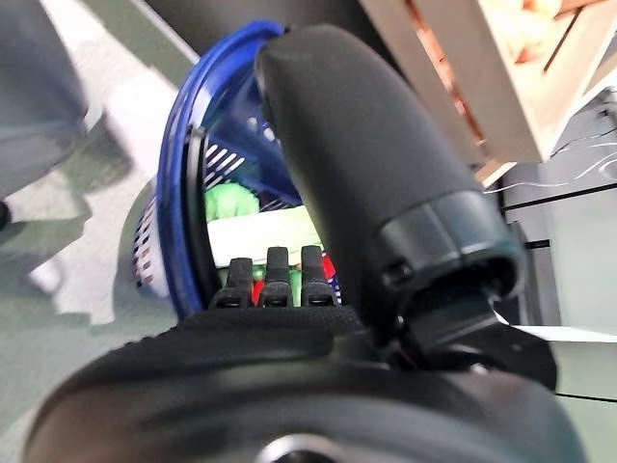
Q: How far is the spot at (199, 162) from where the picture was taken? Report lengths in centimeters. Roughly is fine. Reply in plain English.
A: The depth of the spot at (199, 162) is 20 centimetres.
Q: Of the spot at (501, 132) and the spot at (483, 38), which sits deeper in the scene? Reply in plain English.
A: Ranking the spot at (501, 132) and the spot at (483, 38) by depth, the farther comes out as the spot at (501, 132).
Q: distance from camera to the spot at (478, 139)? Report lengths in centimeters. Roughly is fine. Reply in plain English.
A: The spot at (478, 139) appears at a camera distance of 40 centimetres.
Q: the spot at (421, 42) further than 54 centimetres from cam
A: nope
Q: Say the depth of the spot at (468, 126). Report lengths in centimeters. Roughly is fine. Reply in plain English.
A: The depth of the spot at (468, 126) is 40 centimetres.
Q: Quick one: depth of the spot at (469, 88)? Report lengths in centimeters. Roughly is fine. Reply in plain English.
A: Looking through the camera, the spot at (469, 88) is about 35 centimetres away.
